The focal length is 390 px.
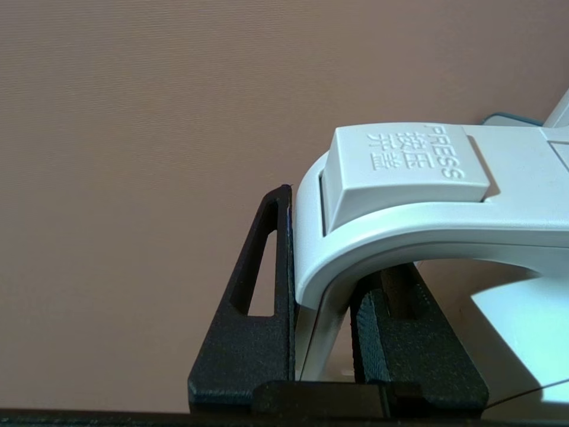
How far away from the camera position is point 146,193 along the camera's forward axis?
35.5 centimetres

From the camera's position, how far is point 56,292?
0.373 m

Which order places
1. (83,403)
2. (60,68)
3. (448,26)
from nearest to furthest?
(60,68) < (448,26) < (83,403)

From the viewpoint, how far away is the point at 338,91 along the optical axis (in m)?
0.359

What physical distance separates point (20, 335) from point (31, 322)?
0.066ft

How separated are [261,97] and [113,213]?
172mm

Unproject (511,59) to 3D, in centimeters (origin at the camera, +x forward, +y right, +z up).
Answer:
(38.6, 22.7, 15.4)

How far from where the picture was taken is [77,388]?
424 mm

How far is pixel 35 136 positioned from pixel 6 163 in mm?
34

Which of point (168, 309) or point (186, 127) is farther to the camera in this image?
point (168, 309)

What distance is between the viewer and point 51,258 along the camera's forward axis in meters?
0.358

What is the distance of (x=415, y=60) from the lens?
0.366m

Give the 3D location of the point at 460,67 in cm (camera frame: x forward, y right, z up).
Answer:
(37.8, 17.2, 14.2)

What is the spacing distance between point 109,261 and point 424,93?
347 millimetres

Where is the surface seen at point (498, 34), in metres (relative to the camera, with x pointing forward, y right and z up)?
(0.375, 0.207, 0.173)

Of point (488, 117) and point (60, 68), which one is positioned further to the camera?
point (488, 117)

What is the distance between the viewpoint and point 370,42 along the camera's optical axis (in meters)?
0.350

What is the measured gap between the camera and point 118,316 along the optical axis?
398 mm

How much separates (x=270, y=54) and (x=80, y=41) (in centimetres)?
15.0

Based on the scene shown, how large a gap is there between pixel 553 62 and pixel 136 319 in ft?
1.663

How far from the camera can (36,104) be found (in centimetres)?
30.8

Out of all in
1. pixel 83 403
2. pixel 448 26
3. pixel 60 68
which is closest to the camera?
pixel 60 68

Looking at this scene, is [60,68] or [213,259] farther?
[213,259]
